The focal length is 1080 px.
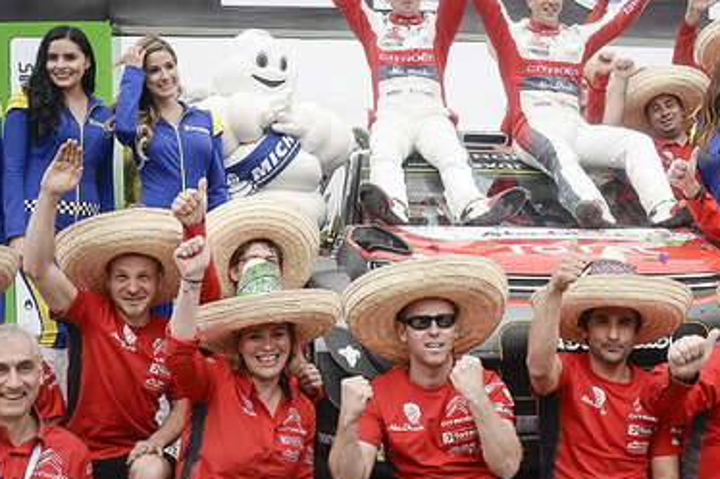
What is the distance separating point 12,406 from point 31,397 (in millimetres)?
74

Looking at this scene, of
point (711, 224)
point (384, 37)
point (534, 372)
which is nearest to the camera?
point (534, 372)

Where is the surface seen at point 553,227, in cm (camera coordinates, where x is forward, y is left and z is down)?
(574, -104, -6)

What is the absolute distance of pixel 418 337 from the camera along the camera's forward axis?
4.14 m

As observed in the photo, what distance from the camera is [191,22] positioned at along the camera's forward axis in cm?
1076

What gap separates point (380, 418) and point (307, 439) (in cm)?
31

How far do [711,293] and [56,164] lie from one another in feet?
9.59

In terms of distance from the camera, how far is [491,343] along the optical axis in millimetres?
4641

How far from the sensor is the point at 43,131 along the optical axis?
5.39m

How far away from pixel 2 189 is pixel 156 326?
1374 millimetres

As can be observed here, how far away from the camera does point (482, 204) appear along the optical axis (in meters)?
5.82

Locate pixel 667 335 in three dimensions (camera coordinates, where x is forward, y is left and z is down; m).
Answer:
(4.57, -1.31, 0.41)

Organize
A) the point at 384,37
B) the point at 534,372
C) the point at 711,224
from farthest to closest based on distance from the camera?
the point at 384,37 > the point at 711,224 > the point at 534,372

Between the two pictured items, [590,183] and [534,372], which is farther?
[590,183]

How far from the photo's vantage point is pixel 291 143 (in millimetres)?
7169

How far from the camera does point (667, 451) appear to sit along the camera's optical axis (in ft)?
13.7

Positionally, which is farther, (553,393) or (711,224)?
(711,224)

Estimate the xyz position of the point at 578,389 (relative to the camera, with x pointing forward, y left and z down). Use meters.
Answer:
(4.22, -0.86, 0.59)

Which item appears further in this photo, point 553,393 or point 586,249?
point 586,249

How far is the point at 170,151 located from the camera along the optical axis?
19.0 ft

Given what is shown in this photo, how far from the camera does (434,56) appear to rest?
6.82 m

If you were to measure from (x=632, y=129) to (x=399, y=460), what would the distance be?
3248 mm

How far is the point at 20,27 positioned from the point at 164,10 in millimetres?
1353
